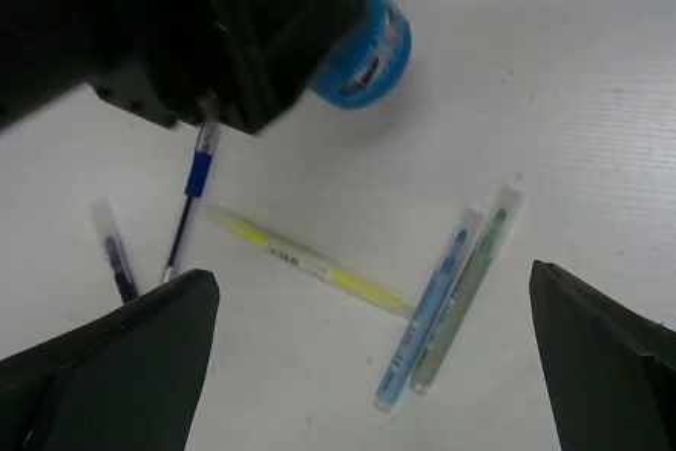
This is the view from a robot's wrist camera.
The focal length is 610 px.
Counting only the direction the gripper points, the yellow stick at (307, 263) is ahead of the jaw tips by 12.2 centimetres.
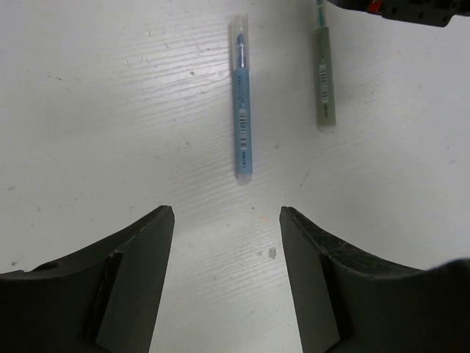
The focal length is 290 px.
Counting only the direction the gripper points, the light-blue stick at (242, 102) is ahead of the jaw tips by 9.6 centimetres.
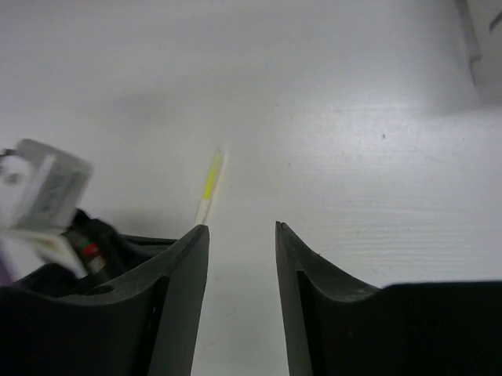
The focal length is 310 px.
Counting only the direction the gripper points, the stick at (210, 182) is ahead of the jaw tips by 12.3 centimetres.
